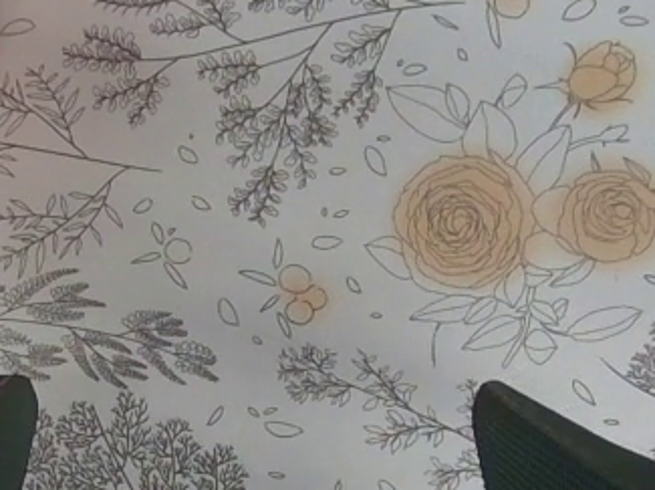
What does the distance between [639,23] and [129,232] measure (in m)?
0.159

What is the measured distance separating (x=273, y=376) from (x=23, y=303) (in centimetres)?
8.3

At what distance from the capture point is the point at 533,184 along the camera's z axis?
23.4 centimetres

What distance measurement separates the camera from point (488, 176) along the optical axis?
235 millimetres

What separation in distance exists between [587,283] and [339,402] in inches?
3.09

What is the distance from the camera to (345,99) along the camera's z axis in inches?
9.38

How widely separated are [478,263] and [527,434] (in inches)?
4.50

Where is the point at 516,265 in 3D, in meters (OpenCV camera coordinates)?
(0.054, 0.006, 0.233)

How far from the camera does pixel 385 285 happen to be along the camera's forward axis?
23.5cm

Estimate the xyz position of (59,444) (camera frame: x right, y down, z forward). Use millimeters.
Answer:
(-84, 63, 238)

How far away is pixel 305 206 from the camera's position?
0.237 meters

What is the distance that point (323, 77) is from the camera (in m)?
0.239

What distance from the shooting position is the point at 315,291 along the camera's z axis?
236 millimetres

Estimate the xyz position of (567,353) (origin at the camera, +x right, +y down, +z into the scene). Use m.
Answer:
(0.068, 0.031, 0.231)

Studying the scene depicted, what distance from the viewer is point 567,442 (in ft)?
0.364

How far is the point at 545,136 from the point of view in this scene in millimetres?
234

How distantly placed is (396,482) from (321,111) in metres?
0.112

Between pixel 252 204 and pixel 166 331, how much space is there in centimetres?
4.7
